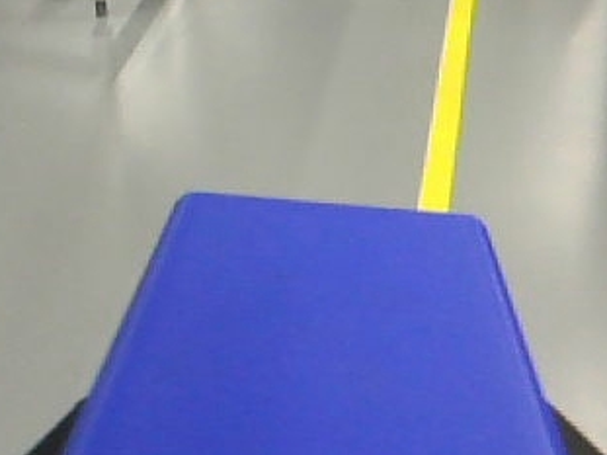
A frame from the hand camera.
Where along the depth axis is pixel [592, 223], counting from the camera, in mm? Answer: Around 1761 mm.
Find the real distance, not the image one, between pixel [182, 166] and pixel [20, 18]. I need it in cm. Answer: Around 68.7 cm.
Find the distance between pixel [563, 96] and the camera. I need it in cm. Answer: Around 209.4 cm.
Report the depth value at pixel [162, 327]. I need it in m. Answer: Around 0.103 m.
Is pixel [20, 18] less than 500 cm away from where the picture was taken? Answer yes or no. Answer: Yes.
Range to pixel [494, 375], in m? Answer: Around 0.100 m.
